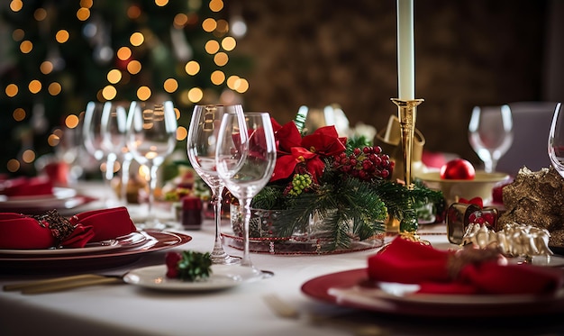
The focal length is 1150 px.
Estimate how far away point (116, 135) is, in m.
2.215
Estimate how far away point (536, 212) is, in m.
1.754
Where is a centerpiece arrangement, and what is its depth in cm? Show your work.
Location: (330, 192)
Edges: (232, 201), (440, 192)
Size in the image = √((440 − 232)² + (201 − 192)²) = 208 px
True size ≈ 31.7 cm
Distance = focal length × true size ÷ size in the image = 1150 × 31.7 ÷ 208 = 175.3 cm
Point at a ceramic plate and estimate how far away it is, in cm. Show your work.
Location: (177, 285)
Edges: (123, 279), (260, 277)
Size in the image = √((260 − 123)² + (279 − 277)²) = 137 px
True size ≈ 17.7 cm
Distance = focal length × true size ÷ size in the image = 1150 × 17.7 ÷ 137 = 148.6 cm
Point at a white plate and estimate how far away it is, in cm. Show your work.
Location: (439, 298)
Edges: (349, 289), (561, 296)
Size in the image = √((561 − 349)² + (296 − 289)²) = 212 px
True size ≈ 24.4 cm
Distance = focal length × true size ÷ size in the image = 1150 × 24.4 ÷ 212 = 132.4 cm
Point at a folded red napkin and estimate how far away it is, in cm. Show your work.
Location: (459, 271)
Edges: (369, 260), (562, 284)
Size in the image = √((562 − 369)² + (284 − 260)²) = 194 px
True size ≈ 23.2 cm
Distance = focal length × true size ÷ size in the image = 1150 × 23.2 ÷ 194 = 137.5 cm
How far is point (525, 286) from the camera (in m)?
1.316
